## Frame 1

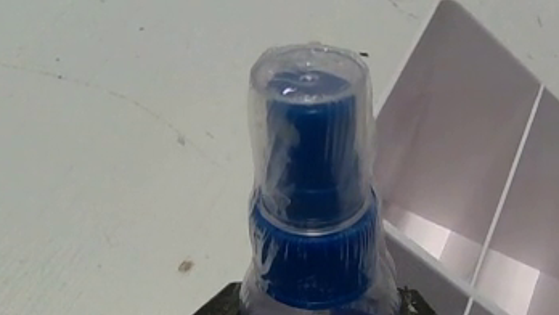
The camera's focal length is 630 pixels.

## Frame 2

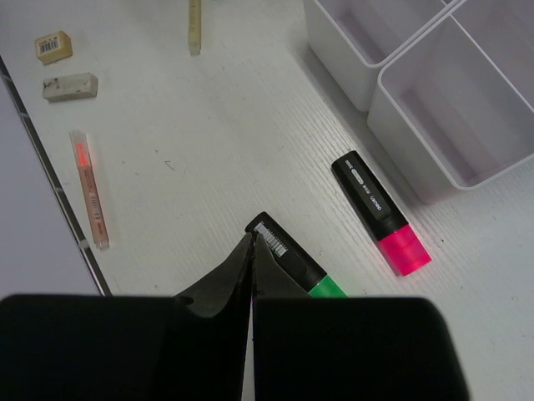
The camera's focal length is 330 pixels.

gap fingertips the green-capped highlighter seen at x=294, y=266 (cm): 11.6
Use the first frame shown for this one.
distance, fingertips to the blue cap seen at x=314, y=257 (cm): 4.2
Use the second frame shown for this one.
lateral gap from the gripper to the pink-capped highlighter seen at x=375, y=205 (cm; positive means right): 8.9
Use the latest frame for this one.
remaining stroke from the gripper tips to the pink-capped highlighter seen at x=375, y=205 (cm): 8.0
